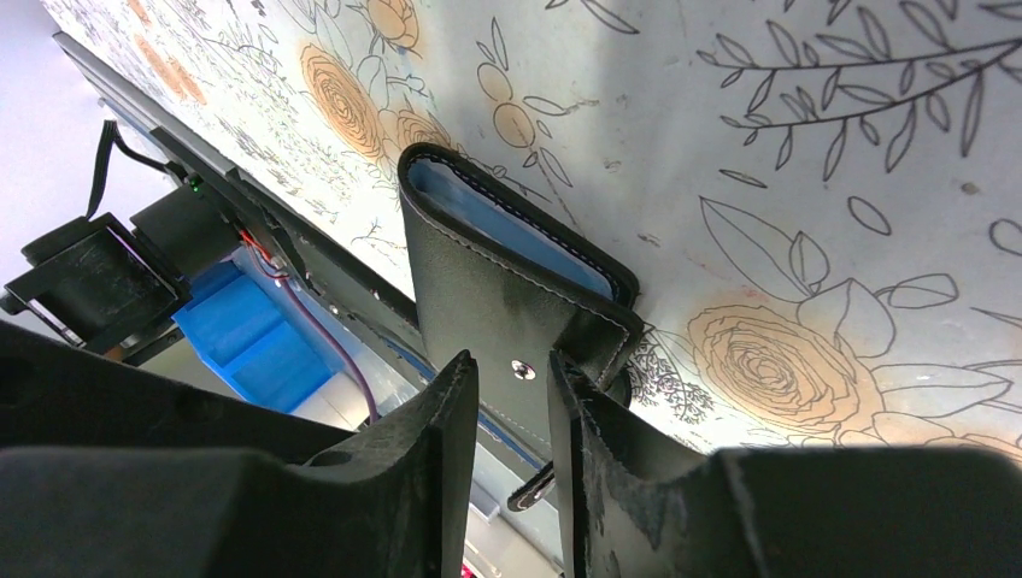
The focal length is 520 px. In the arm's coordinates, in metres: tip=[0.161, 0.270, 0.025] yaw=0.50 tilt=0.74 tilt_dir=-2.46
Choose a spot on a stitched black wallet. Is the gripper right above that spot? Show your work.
Stitched black wallet: at (527, 294)
Spot straight below the gripper: (529, 342)
Offset right in the image ≈ -0.003 m
Offset up in the image ≈ 0.022 m
Image right, in the arm's axes = (cos(yaw), sin(yaw)) = (cos(0.50), sin(0.50)) = (0.878, 0.479)
Image up, in the arm's axes = (-sin(yaw), cos(yaw)) = (-0.479, 0.878)
Move = offset right * image right + offset up * image up = -0.003 * (0.878, 0.479) + 0.022 * (-0.479, 0.878) = (-0.013, 0.018) m
Goal = tip + move = (0.161, 0.270) + (-0.013, 0.018) = (0.148, 0.288) m
Length of the move = sqrt((-0.013)^2 + 0.018^2) = 0.022 m
Lined up (within 0.02 m)? 0.022 >= 0.02, so no
